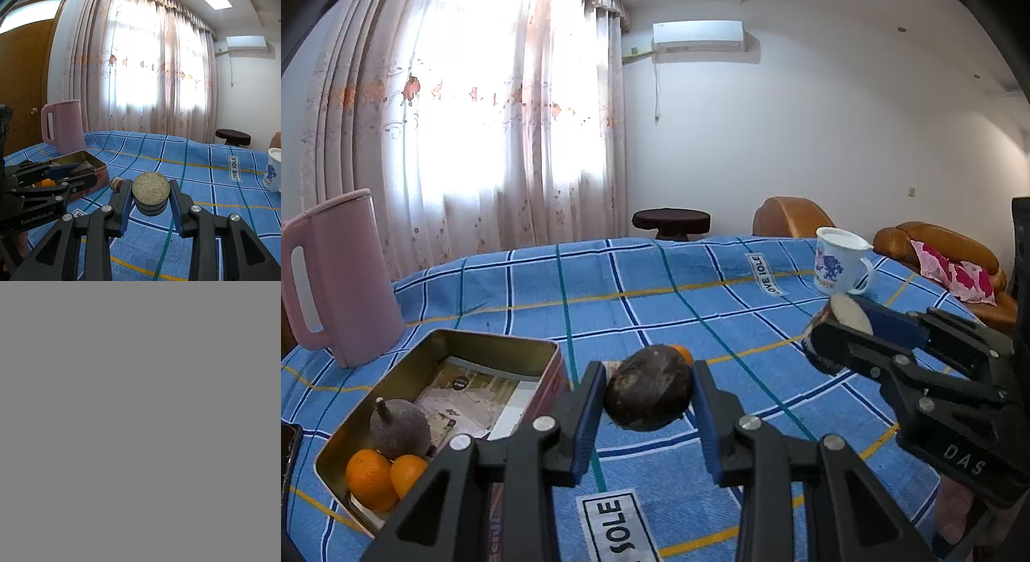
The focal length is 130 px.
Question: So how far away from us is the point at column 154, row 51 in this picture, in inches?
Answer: 49.8 inches

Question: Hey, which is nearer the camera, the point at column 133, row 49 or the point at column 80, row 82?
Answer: the point at column 80, row 82

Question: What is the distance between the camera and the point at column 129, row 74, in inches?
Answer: 47.8 inches

